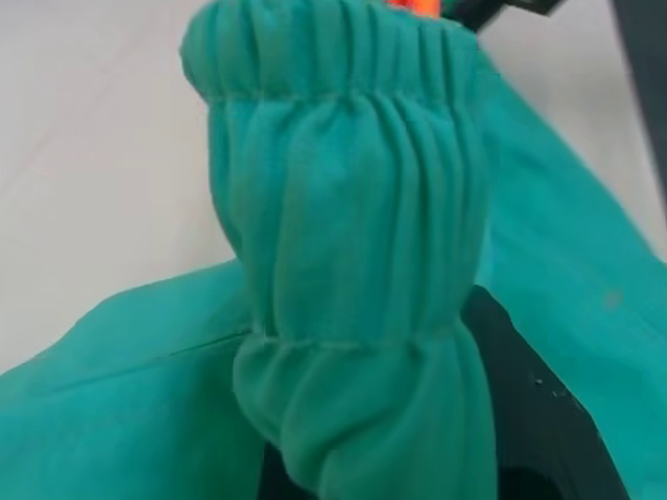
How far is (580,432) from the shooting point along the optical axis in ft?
0.207

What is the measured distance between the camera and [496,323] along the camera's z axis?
2.82 inches

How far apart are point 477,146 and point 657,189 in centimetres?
34.0

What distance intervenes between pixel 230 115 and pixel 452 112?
24 millimetres

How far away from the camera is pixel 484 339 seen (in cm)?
6.8

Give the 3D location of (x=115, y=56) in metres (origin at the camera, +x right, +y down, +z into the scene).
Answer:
(-0.167, -0.149, 0.451)

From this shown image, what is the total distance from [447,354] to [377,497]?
0.053ft

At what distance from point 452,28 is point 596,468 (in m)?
0.050

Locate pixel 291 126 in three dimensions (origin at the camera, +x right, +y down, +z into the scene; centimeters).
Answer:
(-0.4, -1.3, 5.9)

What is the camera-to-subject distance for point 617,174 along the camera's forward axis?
355 mm

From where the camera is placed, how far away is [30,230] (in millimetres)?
323

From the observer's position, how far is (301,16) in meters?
0.057

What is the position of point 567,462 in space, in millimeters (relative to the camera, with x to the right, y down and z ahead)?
(24, 22, 60)

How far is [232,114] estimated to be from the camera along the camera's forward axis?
0.060 meters

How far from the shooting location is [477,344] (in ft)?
0.216

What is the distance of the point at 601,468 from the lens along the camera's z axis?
0.199ft

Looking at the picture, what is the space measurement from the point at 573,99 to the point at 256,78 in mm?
404
